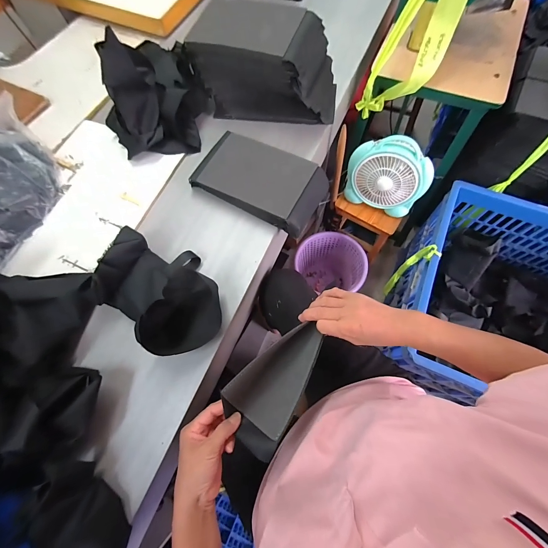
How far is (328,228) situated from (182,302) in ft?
2.63

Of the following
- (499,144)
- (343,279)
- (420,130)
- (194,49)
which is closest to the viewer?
(194,49)

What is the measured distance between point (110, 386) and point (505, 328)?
3.967ft

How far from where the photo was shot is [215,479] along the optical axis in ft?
1.18

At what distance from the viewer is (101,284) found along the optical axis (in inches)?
18.89

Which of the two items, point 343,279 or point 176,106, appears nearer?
point 176,106

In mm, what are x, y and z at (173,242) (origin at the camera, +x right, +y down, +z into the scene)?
(-214, -66, 582)

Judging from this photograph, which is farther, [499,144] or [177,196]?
[499,144]

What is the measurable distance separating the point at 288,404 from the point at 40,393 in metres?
0.41

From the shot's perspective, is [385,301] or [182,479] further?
[385,301]

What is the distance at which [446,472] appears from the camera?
0.689ft

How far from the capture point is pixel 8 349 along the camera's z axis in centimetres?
42.2

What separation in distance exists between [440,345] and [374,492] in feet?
0.71

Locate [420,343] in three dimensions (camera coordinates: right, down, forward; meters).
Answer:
(0.204, 0.096, 0.374)

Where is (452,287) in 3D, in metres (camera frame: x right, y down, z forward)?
(0.642, 0.048, 0.966)

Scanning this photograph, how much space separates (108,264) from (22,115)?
58.2 cm

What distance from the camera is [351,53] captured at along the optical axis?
0.77m

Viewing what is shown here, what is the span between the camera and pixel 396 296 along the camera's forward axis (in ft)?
3.60

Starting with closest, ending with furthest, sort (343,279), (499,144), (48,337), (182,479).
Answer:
1. (182,479)
2. (48,337)
3. (499,144)
4. (343,279)

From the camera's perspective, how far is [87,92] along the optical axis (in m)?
0.78

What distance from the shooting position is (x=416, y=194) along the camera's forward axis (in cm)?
81.1

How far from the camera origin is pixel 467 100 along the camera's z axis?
2.259ft

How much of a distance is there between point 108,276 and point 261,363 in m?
0.32
